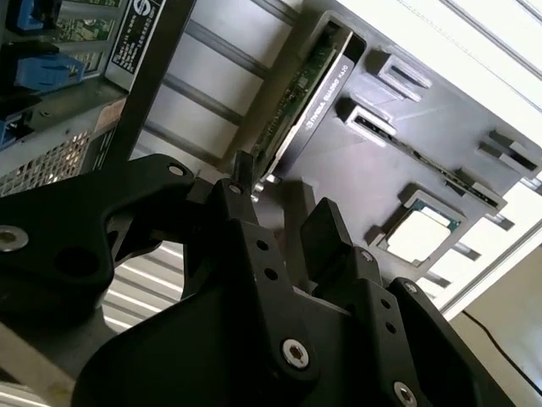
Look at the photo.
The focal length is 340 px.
The estimated depth of point (400, 144) from the camera is 242 mm.
Measured from the camera, point (87, 44) is 183 mm away.
From where the picture was taken, point (420, 146) is about 258 mm away.
In camera coordinates, point (181, 21) has a depth of 209 mm.
Looking at point (407, 96) and point (409, 181), the one further back is point (409, 181).
Point (368, 82) sits 236 mm from the camera.
A straight line from point (87, 44) to point (407, 96) would be 195 mm long.
